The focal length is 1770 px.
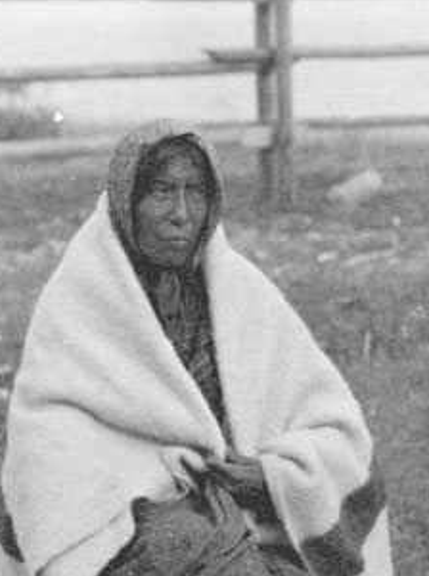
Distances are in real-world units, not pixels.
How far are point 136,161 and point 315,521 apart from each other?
0.92 meters

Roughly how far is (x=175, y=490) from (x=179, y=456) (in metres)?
0.08

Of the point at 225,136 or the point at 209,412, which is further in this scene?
the point at 225,136

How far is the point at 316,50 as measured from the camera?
1044cm

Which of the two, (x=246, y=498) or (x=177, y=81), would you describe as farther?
(x=177, y=81)

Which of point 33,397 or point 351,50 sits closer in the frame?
point 33,397

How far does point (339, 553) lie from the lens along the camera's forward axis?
414 centimetres

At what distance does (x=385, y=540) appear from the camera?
4.30m

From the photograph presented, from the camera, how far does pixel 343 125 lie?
10327mm

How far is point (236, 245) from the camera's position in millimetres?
8824

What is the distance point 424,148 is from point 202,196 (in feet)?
28.5

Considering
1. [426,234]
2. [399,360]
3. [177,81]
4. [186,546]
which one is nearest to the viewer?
[186,546]

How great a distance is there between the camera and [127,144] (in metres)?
4.02

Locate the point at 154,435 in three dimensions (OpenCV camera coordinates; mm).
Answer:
(-135, 330, 3953)

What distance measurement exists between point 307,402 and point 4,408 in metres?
2.50

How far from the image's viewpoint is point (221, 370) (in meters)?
4.10

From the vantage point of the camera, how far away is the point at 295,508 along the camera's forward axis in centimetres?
404

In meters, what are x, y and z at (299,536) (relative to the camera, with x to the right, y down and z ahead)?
(0.20, 0.58, 4.08)

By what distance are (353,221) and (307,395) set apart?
5364mm

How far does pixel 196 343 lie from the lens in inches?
164

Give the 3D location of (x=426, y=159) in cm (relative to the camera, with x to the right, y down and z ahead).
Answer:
(137, -83, 1144)

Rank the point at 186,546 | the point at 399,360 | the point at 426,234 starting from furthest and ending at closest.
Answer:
1. the point at 426,234
2. the point at 399,360
3. the point at 186,546

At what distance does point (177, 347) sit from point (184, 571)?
57 cm
